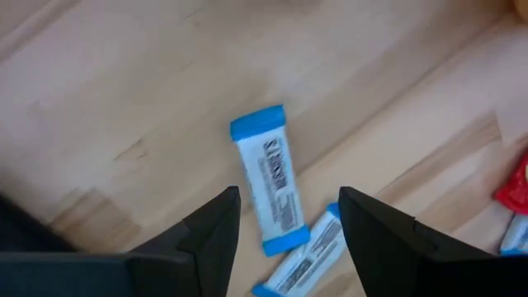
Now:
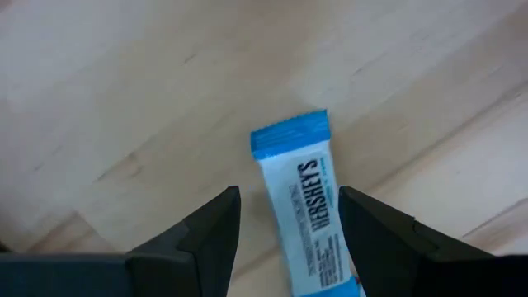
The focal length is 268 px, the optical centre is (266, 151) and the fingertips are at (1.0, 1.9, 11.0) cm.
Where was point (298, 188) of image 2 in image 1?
[264, 160]
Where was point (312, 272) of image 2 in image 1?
[276, 221]
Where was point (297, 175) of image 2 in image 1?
[263, 151]
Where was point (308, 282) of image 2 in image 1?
[273, 229]
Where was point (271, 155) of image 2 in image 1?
[245, 137]
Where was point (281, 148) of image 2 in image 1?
[251, 132]
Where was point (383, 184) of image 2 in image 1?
[330, 152]
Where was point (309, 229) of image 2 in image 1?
[273, 189]
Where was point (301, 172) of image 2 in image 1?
[266, 149]
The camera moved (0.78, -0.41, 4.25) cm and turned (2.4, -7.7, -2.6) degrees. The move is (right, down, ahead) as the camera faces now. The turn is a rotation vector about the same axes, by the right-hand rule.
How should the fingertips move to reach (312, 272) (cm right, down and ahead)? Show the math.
Same point in image 1: (276, 221)
Lens distortion: small
Without the rotation = (276, 221) rotated by (-2.4, 7.7, 2.6) degrees = (309, 235)
Disparity in y = 235 - 272 = -37 px
Pixels from centre = 235 - 151 = 84 px
Depth = (focal length * move down - pixels from centre * move ahead) / disparity = (268 * (-0.41) - 84 * 4.25) / (-37) = (-109.88 - 357) / (-37) = -466.88 / (-37) = 12.6 cm
Right of the camera = (x - centre x) * depth / focal length = (312 - 266) * 12.6 / 268 = 2.2 cm
Down from the camera = (y - centre y) * depth / focal length = (272 - 151) * 12.6 / 268 = 5.7 cm
From the fingertips = (right, down, depth) - fingertips = (2.2, 5.7, 12.6) - (1.0, 1.9, 11.0) = (1.2, 3.8, 1.6) cm
If I closed now, would that point be between the fingertips? no
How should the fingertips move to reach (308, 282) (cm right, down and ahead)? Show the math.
Same point in image 1: (273, 229)
Lens distortion: small
Without the rotation = (273, 229) rotated by (-2.4, 7.7, 2.6) degrees = (306, 243)
Disparity in y = 243 - 282 = -39 px
Pixels from centre = 243 - 151 = 92 px
Depth = (focal length * move down - pixels from centre * move ahead) / disparity = (268 * (-0.41) - 92 * 4.25) / (-39) = (-109.88 - 391) / (-39) = -500.88 / (-39) = 12.8 cm
Right of the camera = (x - centre x) * depth / focal length = (308 - 266) * 12.8 / 268 = 2.0 cm
Down from the camera = (y - centre y) * depth / focal length = (282 - 151) * 12.8 / 268 = 6.3 cm
From the fingertips = (right, down, depth) - fingertips = (2.0, 6.3, 12.8) - (1.0, 1.9, 11.0) = (1.0, 4.4, 1.8) cm
If I closed now, would that point be between the fingertips? no
